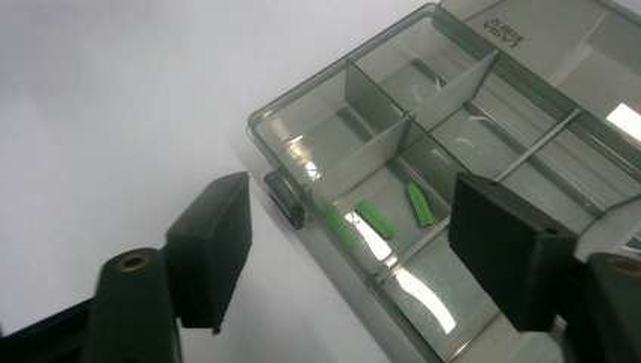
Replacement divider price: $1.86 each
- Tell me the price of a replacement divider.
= A replacement divider costs $1.86.
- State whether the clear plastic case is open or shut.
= The clear plastic case is open.
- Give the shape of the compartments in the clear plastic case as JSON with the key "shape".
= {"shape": "rectangular"}
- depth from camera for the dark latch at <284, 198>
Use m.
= 0.158
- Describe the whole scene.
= A clear plastic case divided into compartments sits on a white surface, with a few small green pieces in one of its compartments. Two dark gripper fingers reach in from the lower left and lower right, and bright light reflects off the plastic.
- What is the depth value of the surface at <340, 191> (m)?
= 0.177
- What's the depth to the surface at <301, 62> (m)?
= 0.229
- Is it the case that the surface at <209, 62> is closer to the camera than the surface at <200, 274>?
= No
